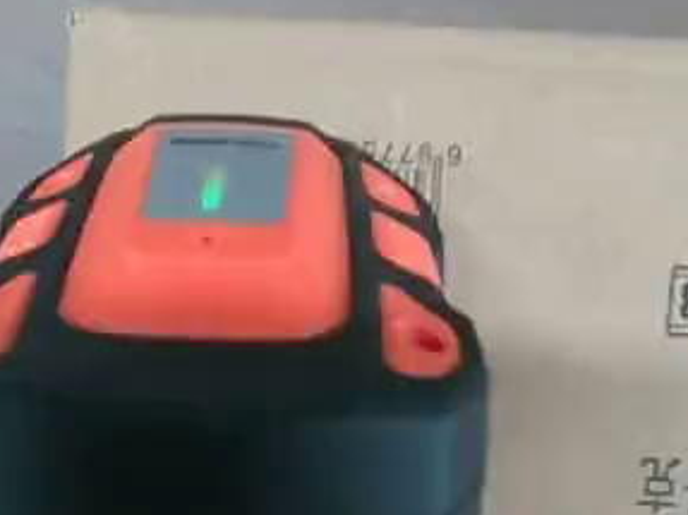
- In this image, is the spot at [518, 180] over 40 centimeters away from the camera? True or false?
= false
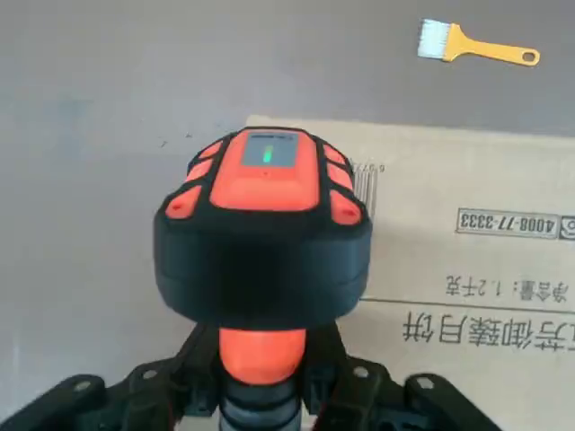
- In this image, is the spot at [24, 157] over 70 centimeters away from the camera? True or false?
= false
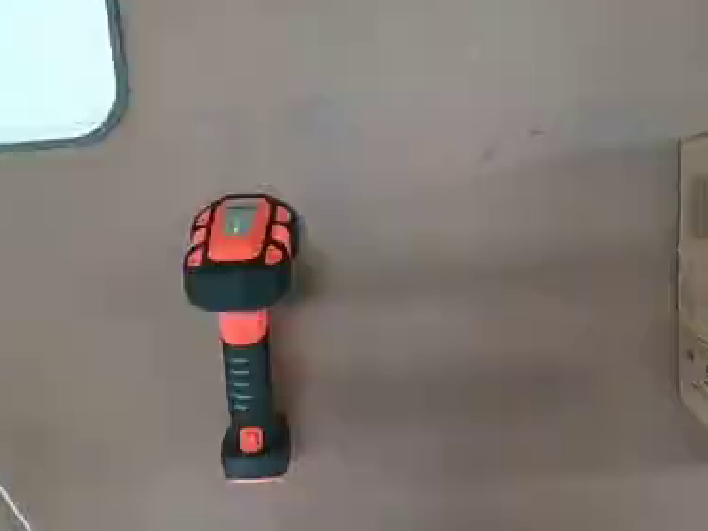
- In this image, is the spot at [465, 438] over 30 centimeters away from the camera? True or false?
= true
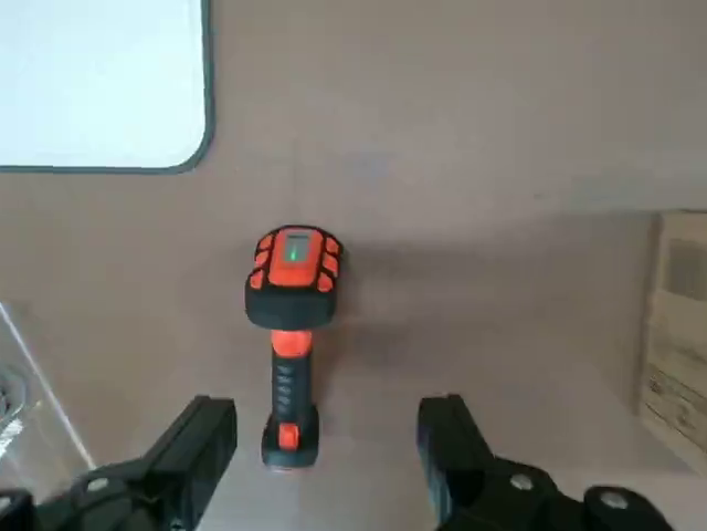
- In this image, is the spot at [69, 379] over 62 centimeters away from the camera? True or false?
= false
